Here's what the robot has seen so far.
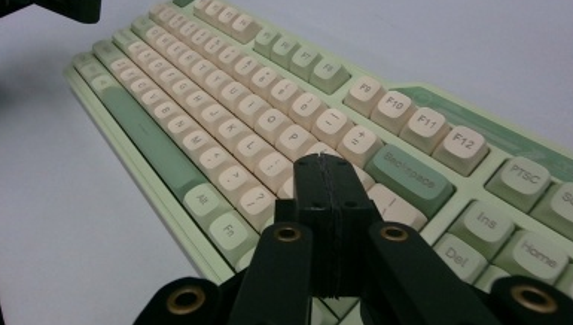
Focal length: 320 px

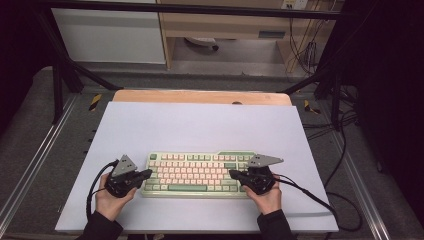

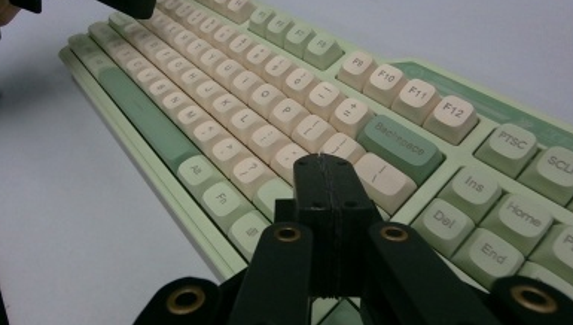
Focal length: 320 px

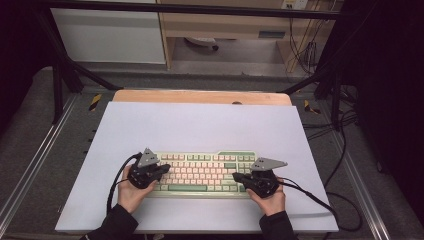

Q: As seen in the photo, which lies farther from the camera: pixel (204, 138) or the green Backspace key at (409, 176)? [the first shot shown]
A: Pixel (204, 138)
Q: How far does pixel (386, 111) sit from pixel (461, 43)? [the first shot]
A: 12.7 centimeters
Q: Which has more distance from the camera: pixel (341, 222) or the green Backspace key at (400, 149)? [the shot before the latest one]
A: The green Backspace key at (400, 149)
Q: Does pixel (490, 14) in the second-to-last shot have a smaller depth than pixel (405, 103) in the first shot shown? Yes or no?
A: No
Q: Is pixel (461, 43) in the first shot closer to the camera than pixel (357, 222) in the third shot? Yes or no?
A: No
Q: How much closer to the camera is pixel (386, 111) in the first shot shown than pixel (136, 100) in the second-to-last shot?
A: 4.0 centimeters
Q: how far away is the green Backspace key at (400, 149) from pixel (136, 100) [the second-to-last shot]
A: 16.1 centimeters
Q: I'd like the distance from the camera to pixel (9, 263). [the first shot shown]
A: 19.2 centimeters
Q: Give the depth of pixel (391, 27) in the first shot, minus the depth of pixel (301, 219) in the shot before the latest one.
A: 18.6 centimeters
